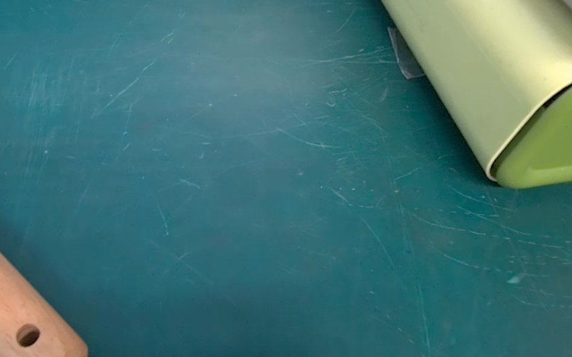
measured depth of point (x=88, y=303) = 158 millimetres.
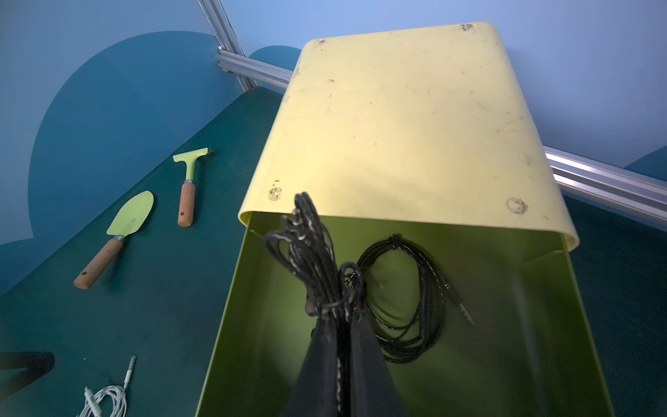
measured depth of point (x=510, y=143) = 147 millimetres.
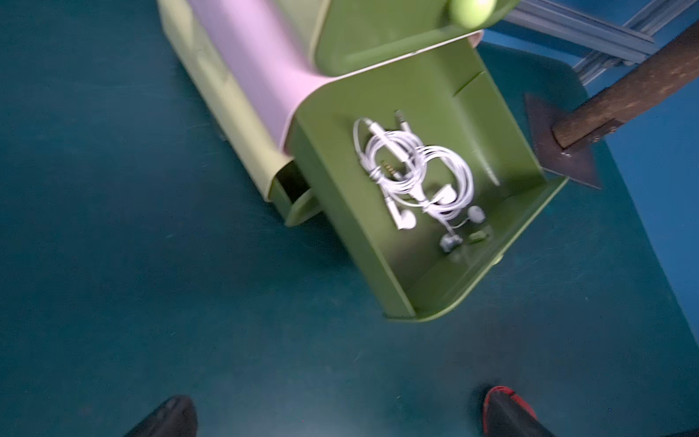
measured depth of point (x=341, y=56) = 149 millimetres.
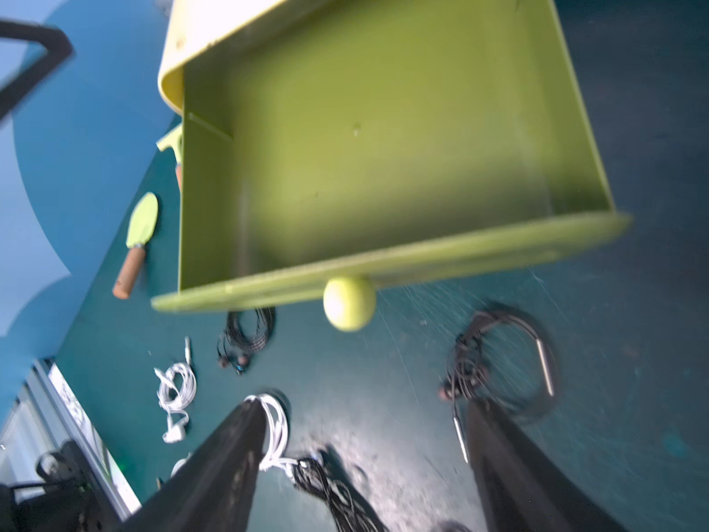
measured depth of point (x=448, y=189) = 151 millimetres.
